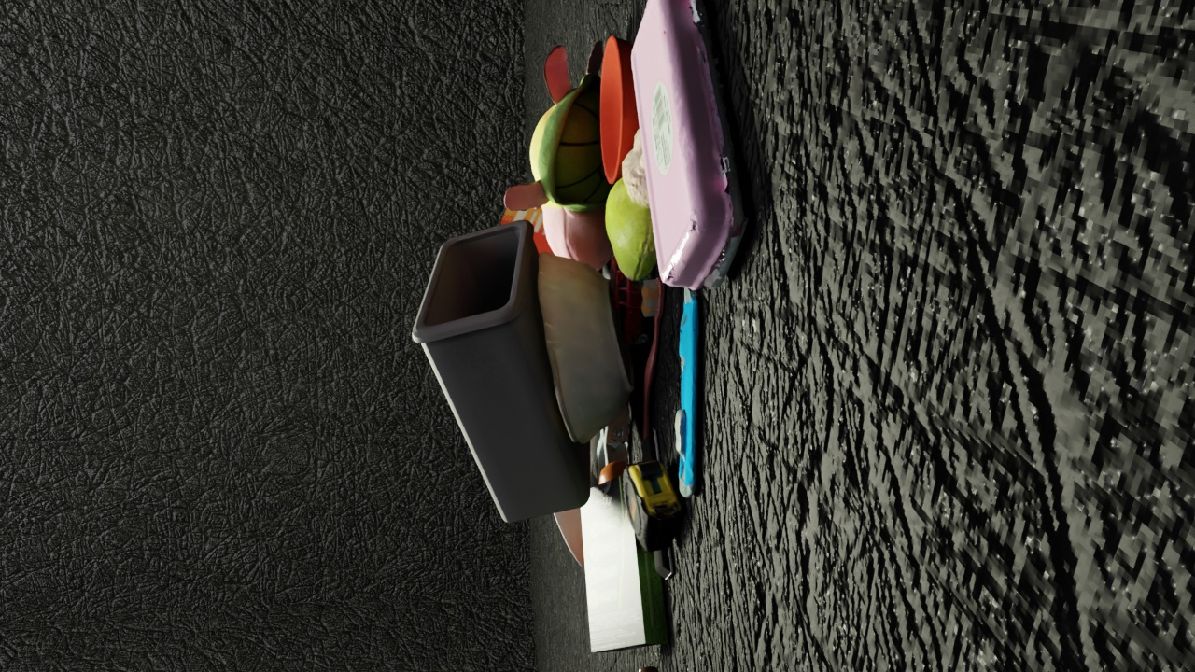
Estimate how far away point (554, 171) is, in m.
0.832
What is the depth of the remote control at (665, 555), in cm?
73.4
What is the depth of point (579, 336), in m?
0.793
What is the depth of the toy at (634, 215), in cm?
67.3
